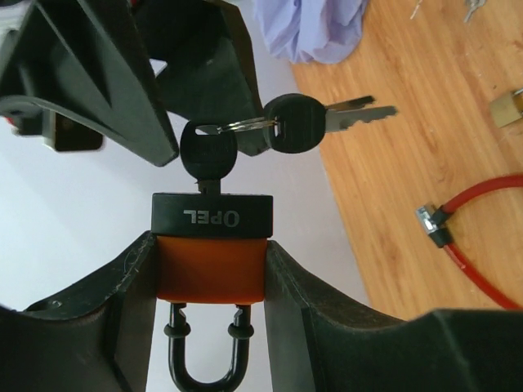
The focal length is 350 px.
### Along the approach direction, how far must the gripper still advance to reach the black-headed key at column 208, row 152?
0.7 in

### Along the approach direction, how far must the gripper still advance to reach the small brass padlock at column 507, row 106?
8.7 in

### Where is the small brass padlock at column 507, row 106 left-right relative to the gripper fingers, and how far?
11.5 in right

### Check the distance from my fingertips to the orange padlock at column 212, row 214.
1.0 in

